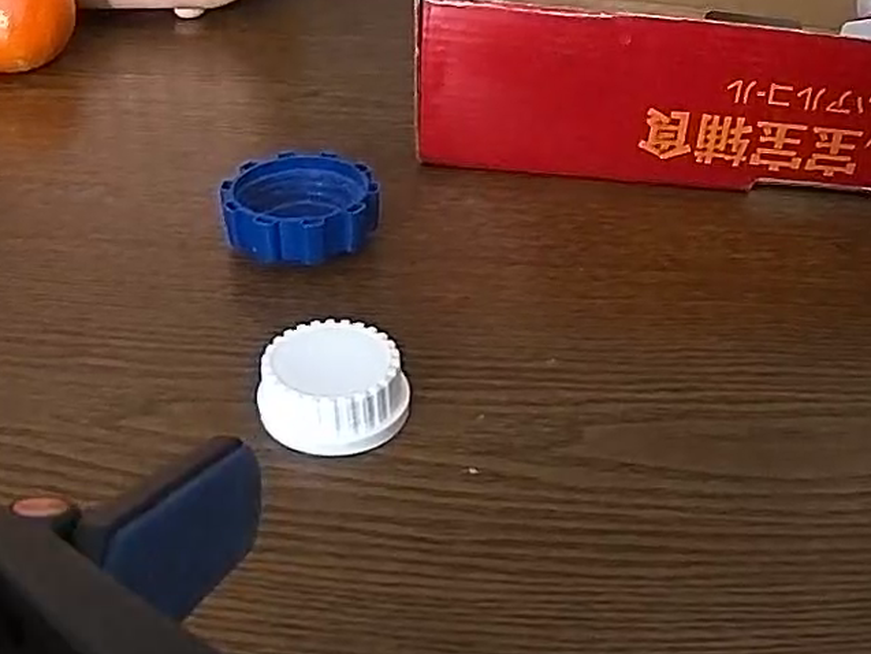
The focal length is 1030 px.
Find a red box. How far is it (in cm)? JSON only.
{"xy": [800, 132], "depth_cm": 37.9}
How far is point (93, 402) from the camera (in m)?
0.252
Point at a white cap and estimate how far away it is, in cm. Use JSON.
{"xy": [335, 387], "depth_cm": 24.9}
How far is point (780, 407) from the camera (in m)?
0.280
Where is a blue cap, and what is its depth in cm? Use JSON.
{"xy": [297, 210], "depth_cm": 33.5}
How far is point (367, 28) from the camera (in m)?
0.531
